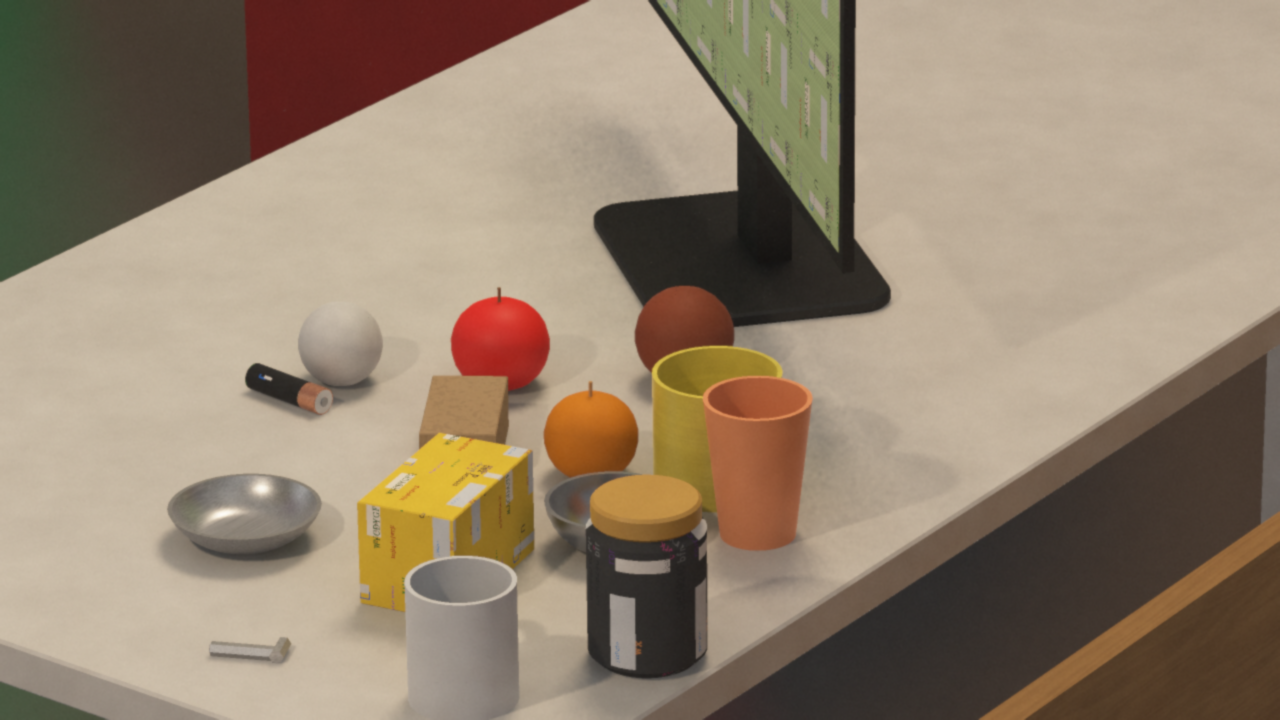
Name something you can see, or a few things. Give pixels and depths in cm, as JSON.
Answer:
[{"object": "hex key", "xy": [251, 650], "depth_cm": 342.1}, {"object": "mug", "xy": [462, 638], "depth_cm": 332.3}]

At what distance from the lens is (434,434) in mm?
3633

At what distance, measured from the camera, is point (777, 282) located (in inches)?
154.40

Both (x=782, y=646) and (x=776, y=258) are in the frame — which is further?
(x=776, y=258)

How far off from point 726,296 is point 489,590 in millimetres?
574

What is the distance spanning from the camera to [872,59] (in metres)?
4.344

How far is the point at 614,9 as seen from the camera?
445.0cm

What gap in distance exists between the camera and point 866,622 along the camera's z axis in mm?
4831

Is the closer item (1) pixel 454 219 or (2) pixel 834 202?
(2) pixel 834 202

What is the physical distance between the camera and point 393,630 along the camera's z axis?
11.346ft

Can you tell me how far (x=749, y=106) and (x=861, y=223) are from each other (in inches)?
7.71

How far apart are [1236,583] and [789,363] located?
0.658m

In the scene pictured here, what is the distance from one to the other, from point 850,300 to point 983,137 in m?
0.344

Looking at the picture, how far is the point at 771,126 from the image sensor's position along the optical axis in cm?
382.9

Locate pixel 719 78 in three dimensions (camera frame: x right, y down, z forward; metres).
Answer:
(0.056, -0.197, 3.961)

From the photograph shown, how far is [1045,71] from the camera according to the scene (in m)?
4.317

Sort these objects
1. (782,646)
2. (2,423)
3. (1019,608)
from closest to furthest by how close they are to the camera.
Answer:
(782,646)
(2,423)
(1019,608)

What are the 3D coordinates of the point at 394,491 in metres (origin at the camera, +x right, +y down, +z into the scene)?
(-0.151, 0.081, 3.476)
